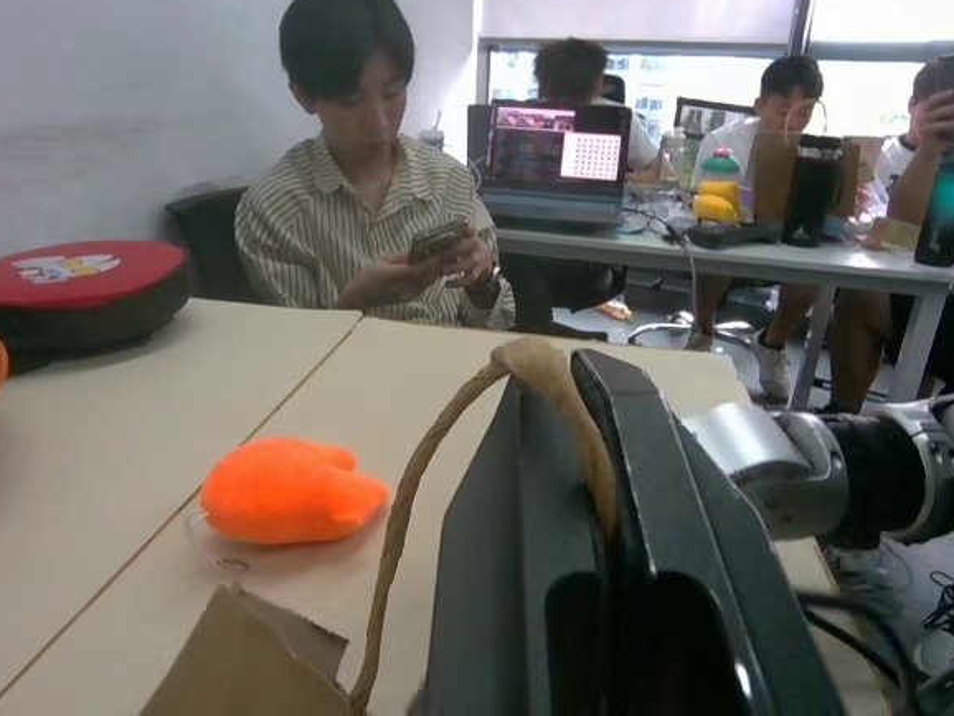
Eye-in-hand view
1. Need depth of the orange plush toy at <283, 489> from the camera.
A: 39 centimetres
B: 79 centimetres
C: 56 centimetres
A: 39 centimetres
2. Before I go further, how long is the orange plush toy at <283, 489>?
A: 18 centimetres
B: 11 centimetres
B: 11 centimetres
